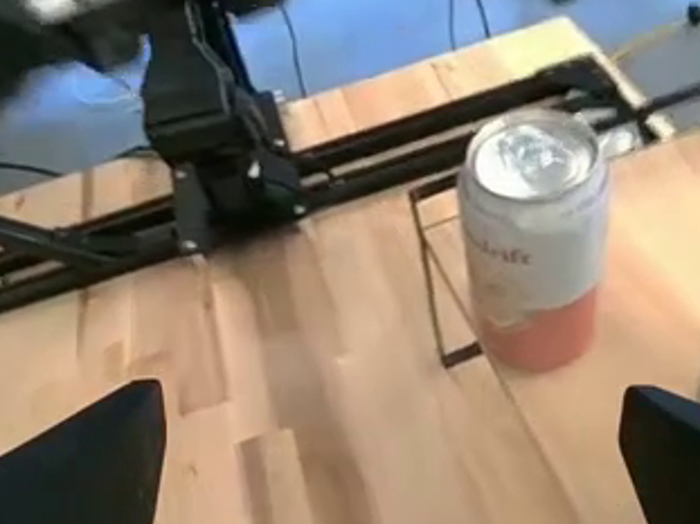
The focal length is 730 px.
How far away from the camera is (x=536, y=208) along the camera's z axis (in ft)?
0.974

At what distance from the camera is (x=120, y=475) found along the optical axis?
86 millimetres

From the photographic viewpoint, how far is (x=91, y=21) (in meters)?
0.302

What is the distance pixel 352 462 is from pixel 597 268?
265mm

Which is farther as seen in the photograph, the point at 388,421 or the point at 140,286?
the point at 140,286

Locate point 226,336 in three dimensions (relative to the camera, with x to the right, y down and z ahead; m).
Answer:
(-0.107, 0.065, 0.632)

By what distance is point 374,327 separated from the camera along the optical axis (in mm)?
606

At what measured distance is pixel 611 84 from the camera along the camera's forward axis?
0.712m

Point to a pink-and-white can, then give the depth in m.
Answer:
(532, 239), 0.304 m

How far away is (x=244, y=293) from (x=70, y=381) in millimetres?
170

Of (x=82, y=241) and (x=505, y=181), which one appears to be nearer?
(x=505, y=181)

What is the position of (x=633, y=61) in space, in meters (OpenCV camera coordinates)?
(0.816, -0.575, 2.120)

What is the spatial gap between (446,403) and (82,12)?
14.57 inches

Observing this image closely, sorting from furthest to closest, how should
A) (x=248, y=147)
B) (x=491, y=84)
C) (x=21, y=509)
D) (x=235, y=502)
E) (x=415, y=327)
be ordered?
(x=491, y=84) > (x=248, y=147) > (x=415, y=327) > (x=235, y=502) > (x=21, y=509)

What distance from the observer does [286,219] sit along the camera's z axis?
27.70 inches

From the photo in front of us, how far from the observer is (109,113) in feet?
8.226

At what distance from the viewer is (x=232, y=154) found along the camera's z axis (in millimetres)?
655

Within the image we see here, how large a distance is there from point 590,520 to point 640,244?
0.556ft
